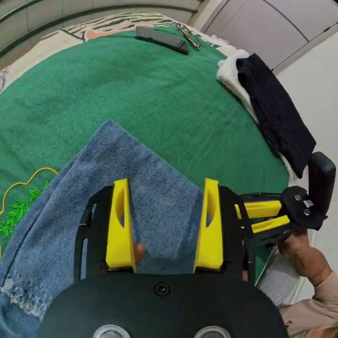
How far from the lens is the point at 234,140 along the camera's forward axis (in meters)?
0.33

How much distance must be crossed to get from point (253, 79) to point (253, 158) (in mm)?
300

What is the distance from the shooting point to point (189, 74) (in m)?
0.34

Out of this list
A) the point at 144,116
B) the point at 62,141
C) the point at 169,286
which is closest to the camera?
the point at 169,286

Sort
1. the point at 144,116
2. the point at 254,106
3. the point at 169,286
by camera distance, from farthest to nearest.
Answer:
the point at 254,106 > the point at 144,116 > the point at 169,286

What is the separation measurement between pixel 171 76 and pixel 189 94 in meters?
0.07

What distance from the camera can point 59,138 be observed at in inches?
7.32

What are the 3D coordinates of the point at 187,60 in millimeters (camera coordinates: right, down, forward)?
(59, -346, 370)

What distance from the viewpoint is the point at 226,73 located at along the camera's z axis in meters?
0.36

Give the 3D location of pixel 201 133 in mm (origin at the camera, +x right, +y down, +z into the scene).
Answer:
(69, -76, 290)

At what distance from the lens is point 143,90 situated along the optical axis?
0.890 feet

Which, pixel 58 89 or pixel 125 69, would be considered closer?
pixel 58 89

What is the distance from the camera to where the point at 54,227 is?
0.14m

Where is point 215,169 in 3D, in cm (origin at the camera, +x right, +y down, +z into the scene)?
(9.6, -0.1, 27.5)

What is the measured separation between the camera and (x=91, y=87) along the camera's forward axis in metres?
0.23

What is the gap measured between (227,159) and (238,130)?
0.11 meters

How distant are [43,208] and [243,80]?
575mm

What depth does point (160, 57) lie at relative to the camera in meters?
0.33

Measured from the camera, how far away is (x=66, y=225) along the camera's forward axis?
0.15 m

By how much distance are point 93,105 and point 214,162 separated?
0.857ft

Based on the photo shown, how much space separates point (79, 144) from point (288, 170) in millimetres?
616

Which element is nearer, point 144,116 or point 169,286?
point 169,286

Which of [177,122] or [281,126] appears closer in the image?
[177,122]
